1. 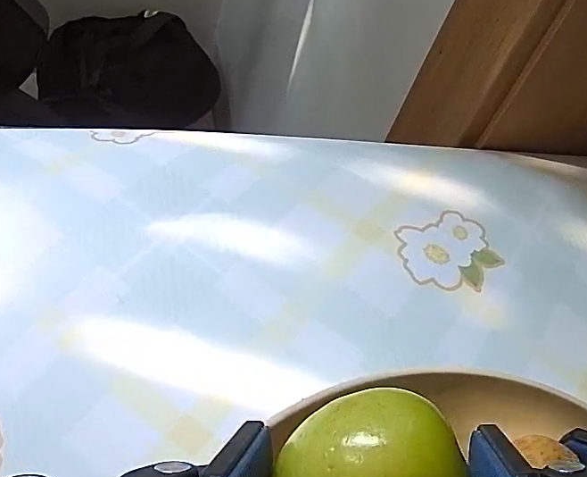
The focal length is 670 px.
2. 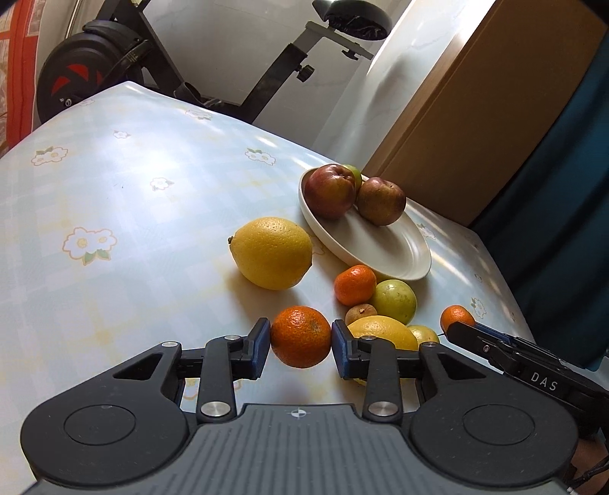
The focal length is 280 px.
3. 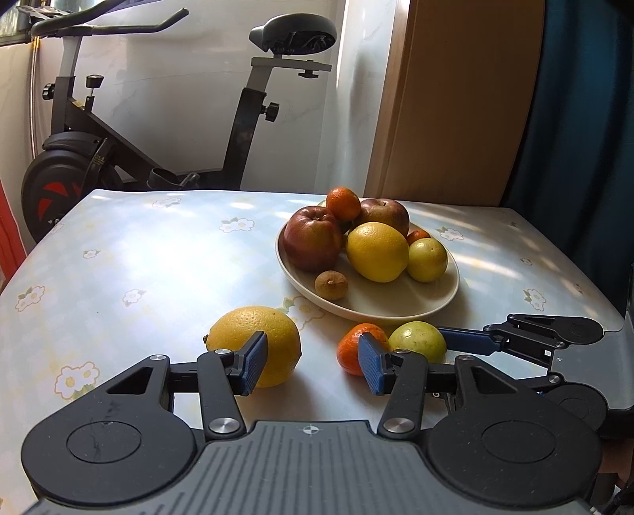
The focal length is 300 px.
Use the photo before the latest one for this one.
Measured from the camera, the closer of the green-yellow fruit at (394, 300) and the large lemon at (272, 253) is the large lemon.
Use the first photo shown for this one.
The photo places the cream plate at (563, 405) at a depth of 0.20 m.
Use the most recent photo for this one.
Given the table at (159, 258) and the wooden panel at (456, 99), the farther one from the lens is the wooden panel.
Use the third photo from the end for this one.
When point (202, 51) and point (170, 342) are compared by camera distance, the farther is point (202, 51).
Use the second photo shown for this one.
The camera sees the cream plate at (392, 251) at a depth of 0.36 m.
